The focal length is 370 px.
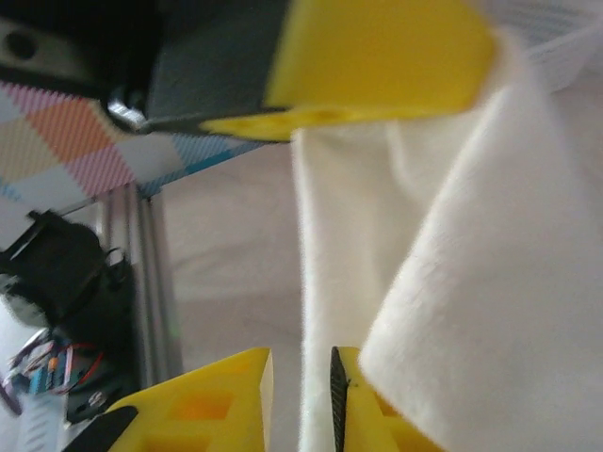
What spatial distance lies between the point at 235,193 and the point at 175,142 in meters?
0.171

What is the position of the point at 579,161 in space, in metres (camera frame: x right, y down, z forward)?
(0.343, -0.080, 0.444)

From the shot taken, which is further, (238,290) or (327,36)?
(238,290)

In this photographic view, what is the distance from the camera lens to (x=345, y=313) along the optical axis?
0.091 metres

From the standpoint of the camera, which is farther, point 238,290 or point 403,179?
point 238,290

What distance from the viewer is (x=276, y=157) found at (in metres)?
0.603

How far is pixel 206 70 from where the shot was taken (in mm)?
72

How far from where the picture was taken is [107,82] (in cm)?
9.4

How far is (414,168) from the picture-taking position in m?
0.076

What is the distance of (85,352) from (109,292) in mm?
67

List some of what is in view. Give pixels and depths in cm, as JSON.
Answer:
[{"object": "t-shirt", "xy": [471, 282], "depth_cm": 5.9}]

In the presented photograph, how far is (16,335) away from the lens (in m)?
0.448

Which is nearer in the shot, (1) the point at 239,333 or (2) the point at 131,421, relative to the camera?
(2) the point at 131,421

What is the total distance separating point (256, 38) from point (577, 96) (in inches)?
25.64

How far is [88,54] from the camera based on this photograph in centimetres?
9.0

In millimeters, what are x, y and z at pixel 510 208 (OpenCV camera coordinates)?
(35, -3, 61)

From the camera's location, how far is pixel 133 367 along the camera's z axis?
1.203ft

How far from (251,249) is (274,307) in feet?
0.320
